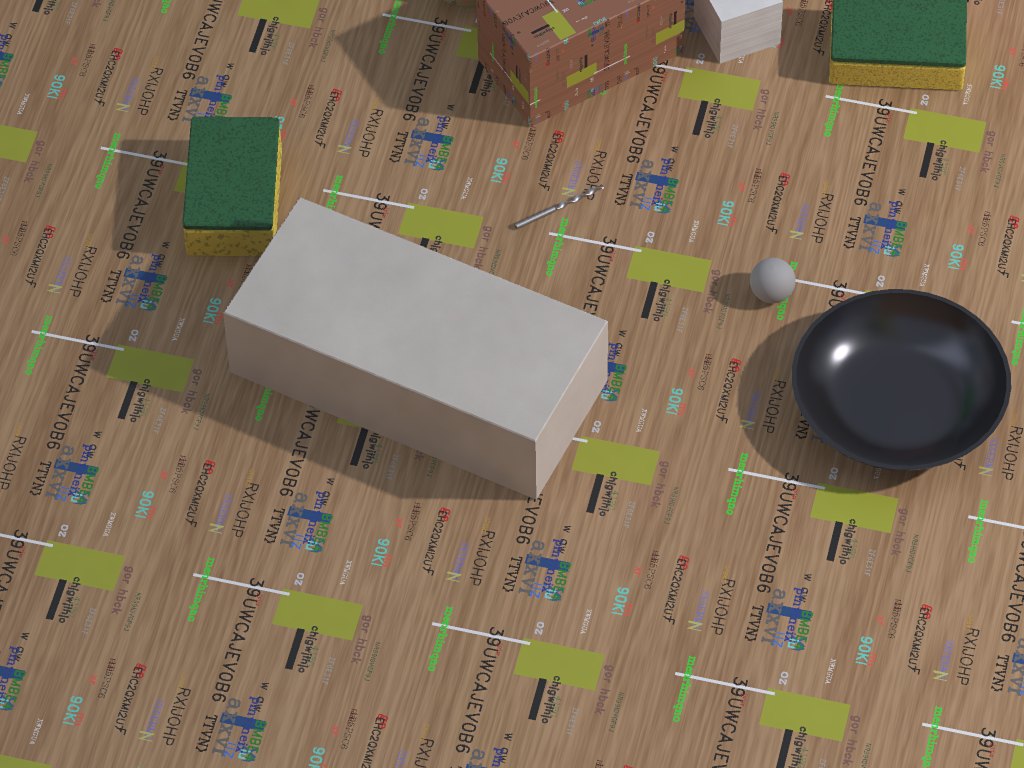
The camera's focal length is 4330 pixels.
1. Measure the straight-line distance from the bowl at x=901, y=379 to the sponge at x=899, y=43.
0.8 feet
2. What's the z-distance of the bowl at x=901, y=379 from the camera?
9.2 feet
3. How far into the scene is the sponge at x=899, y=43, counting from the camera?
9.6 feet
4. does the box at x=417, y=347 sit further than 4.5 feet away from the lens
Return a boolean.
True
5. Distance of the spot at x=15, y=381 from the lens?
9.2 feet
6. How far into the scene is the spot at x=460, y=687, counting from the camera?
8.8 feet
